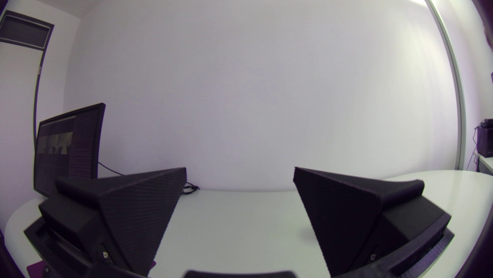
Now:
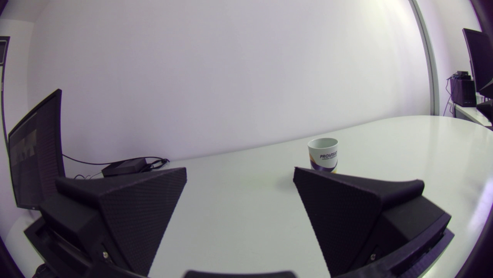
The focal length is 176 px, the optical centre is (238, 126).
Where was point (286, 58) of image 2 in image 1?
[326, 107]
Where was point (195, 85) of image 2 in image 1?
[236, 123]
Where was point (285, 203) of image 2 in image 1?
[303, 252]
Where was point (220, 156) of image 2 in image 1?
[250, 194]
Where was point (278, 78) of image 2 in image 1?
[316, 127]
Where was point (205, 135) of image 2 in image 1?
[239, 172]
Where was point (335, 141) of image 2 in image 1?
hidden
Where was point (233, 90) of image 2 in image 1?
[272, 133]
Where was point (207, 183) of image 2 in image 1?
[234, 220]
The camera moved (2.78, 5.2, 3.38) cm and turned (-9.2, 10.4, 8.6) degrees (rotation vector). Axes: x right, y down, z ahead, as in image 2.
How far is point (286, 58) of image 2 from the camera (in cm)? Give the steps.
Same point in image 1: (326, 107)
Lens distortion: too large to triangulate
Estimated depth ≈ 73.7 cm
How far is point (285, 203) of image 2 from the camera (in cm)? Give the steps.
Same point in image 1: (303, 252)
Lens distortion: too large to triangulate
Estimated depth ≈ 36.0 cm
